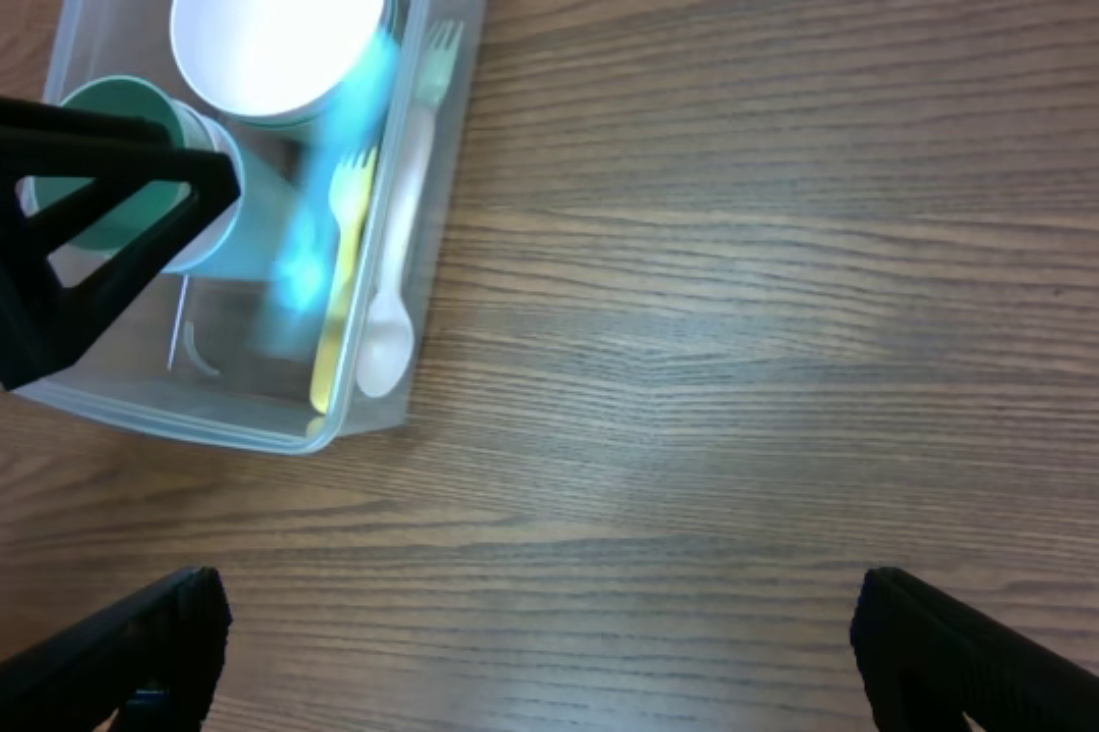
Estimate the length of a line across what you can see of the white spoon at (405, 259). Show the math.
True size: about 13.0 cm
Opposite edges: (377, 395), (434, 120)
Size in the image = sqrt((434 - 377)^2 + (395 - 120)^2) = 281 px
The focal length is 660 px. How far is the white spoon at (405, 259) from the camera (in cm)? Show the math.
Depth = focal length * true size / size in the image = 660 * 13.0 / 281 = 30.5 cm
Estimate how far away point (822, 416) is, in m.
0.317
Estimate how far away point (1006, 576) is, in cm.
29.3
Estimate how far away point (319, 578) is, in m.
0.367
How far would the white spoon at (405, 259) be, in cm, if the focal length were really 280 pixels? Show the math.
Depth = focal length * true size / size in the image = 280 * 13.0 / 281 = 13.0 cm
